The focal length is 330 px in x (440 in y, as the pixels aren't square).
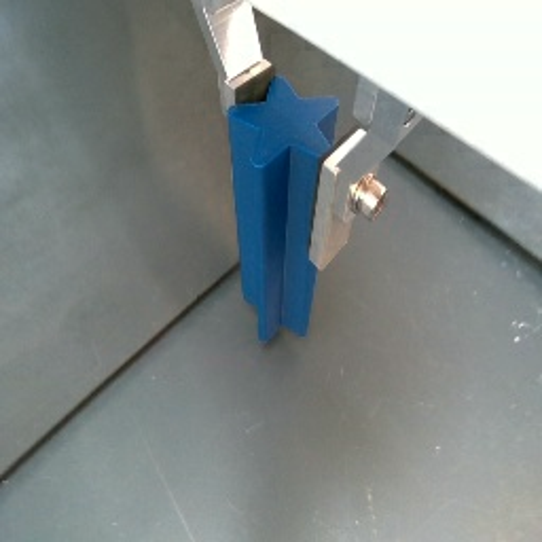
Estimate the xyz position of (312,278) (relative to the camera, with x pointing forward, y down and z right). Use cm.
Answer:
(15.2, 0.2, 2.2)

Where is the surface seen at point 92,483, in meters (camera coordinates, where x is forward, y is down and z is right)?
(0.175, 0.084, -0.092)

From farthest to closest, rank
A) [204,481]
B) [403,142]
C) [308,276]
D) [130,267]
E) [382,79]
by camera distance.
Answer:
[403,142] → [130,267] → [204,481] → [308,276] → [382,79]

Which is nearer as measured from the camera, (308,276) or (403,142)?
(308,276)

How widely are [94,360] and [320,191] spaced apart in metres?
0.152

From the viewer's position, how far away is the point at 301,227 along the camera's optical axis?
0.440 feet

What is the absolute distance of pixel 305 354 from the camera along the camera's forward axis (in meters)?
0.206

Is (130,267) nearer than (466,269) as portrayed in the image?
Yes

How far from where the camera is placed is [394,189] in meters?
0.271

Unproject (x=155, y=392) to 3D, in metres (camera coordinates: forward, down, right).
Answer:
(0.197, 0.053, -0.065)

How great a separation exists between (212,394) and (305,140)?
0.416 ft

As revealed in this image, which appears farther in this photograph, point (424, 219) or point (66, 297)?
point (424, 219)

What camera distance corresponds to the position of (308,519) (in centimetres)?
16.5

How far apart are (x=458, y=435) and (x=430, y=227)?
0.118 meters

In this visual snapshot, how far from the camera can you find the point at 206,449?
18.2 centimetres

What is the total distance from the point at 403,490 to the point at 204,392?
11.5 centimetres

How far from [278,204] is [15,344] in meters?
0.149

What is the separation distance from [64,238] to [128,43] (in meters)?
0.091

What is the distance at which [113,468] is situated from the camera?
17.8 cm

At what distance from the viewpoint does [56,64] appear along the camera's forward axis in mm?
173

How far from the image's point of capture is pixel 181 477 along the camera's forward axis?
0.176m

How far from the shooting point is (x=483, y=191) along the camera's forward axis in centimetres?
24.6

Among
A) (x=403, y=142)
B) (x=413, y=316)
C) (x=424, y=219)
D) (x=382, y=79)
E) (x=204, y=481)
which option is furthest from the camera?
(x=403, y=142)
